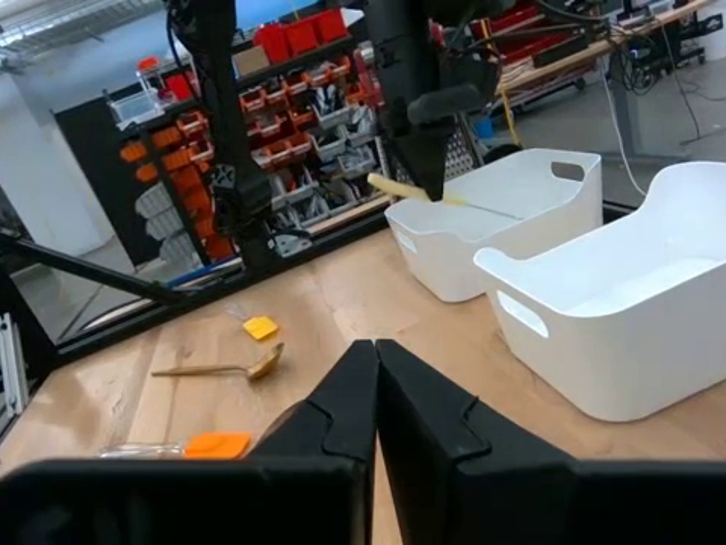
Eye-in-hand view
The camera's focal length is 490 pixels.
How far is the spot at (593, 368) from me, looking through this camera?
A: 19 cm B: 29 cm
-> B
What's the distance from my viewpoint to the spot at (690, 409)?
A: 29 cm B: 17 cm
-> A
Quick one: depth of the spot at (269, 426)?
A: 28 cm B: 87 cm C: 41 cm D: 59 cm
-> C
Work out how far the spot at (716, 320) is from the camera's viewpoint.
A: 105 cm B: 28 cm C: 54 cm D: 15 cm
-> B
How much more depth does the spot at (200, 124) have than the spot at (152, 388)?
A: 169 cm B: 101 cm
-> A
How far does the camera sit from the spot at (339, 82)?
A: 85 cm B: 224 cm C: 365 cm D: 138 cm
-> B
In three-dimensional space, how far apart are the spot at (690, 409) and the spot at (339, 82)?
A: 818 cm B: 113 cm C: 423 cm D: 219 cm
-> D
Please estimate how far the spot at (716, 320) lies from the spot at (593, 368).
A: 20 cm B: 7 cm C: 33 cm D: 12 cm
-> B
